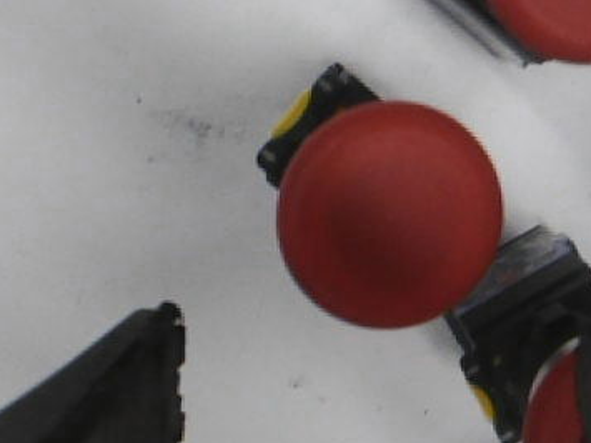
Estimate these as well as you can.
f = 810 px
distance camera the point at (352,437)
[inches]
~8.9 inches
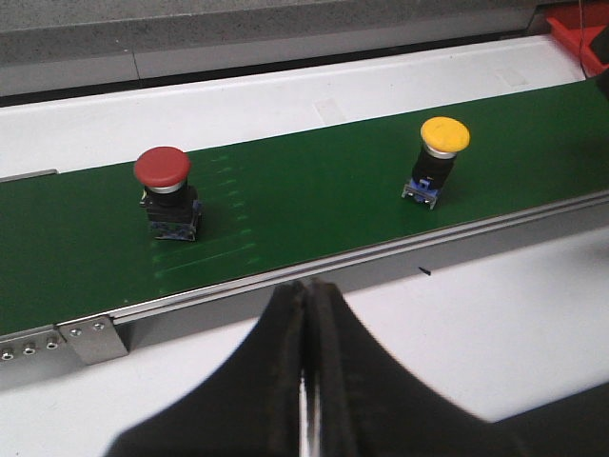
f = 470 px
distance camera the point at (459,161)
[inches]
~17.6 inches
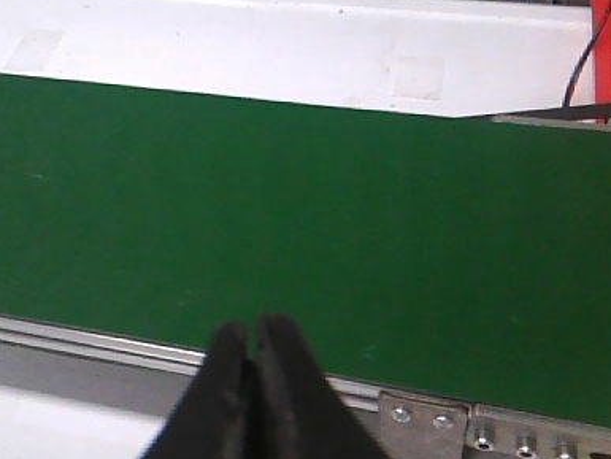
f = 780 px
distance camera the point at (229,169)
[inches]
~14.8 inches
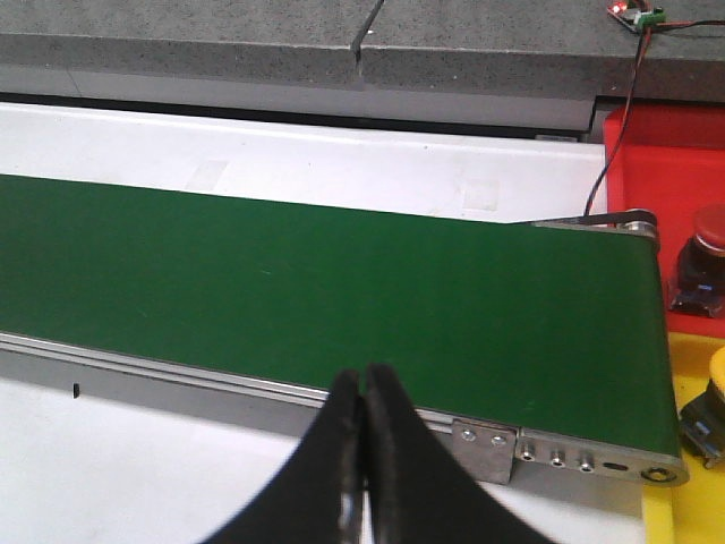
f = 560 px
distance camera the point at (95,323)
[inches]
~14.4 inches
